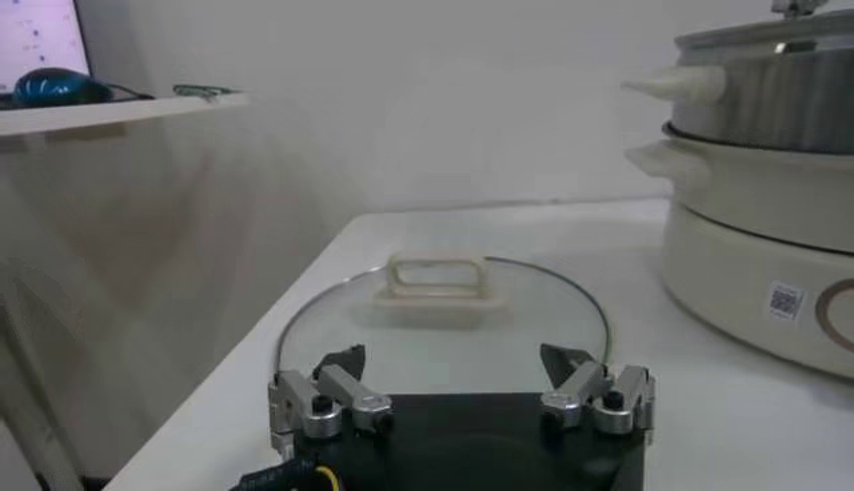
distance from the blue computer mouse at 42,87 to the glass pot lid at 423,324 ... 426 mm
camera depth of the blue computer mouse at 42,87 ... 413 mm
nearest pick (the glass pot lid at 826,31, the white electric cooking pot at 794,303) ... The glass pot lid
